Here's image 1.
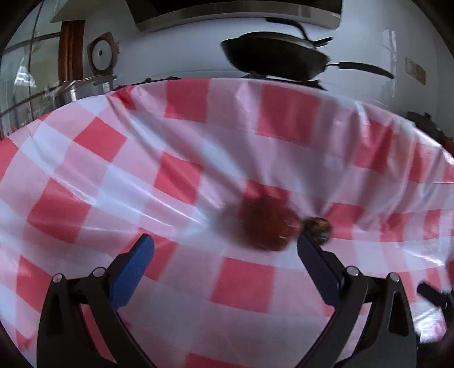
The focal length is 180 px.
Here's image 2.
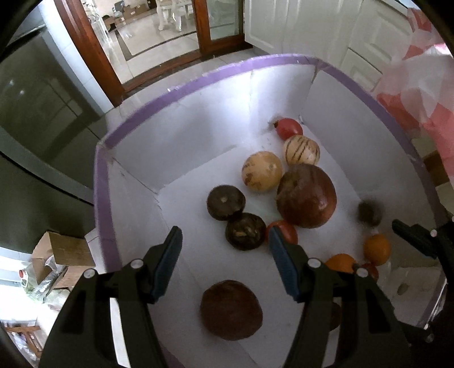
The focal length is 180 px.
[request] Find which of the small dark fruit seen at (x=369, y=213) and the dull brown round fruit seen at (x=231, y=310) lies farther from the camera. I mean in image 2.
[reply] The small dark fruit.
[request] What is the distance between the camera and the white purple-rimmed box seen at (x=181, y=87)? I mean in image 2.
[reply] 12.2 cm.
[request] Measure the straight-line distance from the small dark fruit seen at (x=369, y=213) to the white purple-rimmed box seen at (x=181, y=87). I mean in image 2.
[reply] 27.3 cm.
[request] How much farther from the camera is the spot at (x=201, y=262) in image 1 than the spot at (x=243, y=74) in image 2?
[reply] 3.2 cm.
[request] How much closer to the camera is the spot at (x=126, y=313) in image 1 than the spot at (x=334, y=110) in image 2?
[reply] 5.7 cm.
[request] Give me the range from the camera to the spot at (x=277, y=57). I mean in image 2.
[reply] 13.4 cm.
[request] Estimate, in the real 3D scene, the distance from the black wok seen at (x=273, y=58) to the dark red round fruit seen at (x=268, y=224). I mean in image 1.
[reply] 37.4 cm.
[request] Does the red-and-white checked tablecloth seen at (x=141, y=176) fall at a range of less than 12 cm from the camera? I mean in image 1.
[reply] No.
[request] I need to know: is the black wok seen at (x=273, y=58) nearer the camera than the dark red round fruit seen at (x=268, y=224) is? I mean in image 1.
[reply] No.
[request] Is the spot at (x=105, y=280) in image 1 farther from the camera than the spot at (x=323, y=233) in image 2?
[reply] No.
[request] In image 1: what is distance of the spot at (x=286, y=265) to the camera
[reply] 16.9 cm.
